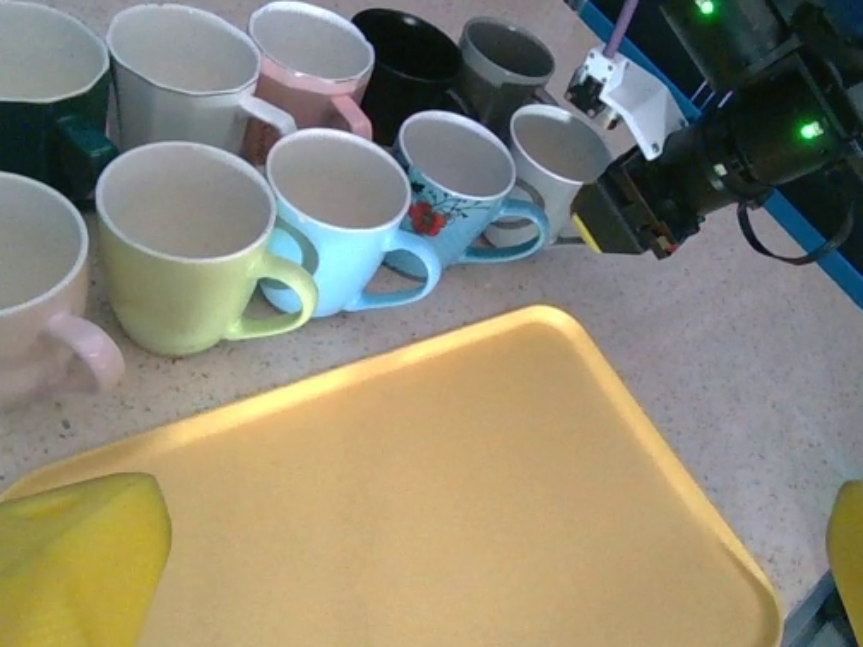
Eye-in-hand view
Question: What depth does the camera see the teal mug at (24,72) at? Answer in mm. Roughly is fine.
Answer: about 353 mm

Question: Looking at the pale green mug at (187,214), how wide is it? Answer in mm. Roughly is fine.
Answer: about 81 mm

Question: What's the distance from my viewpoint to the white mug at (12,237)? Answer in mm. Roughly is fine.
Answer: about 302 mm

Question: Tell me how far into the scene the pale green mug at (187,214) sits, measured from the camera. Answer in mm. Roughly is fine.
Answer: about 358 mm

